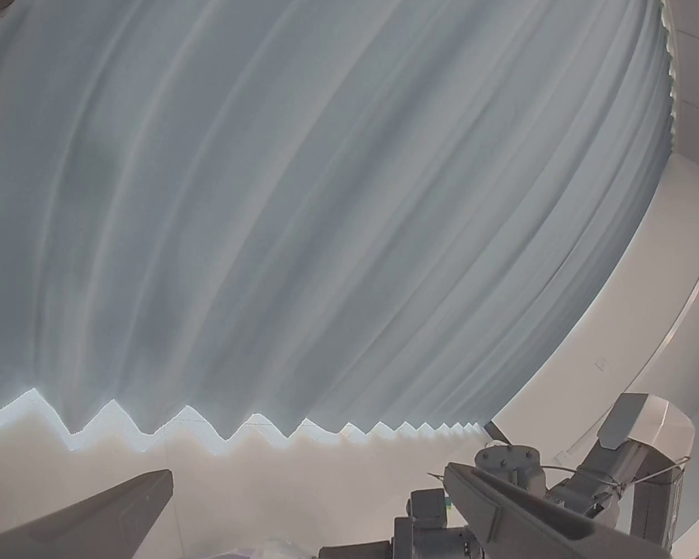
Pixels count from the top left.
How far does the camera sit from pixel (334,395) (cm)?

88.5 cm

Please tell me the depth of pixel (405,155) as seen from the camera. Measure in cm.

50.6 cm

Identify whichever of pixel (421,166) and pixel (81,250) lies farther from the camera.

pixel (421,166)

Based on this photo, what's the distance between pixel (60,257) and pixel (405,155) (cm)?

59.9 cm

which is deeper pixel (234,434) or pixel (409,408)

pixel (409,408)

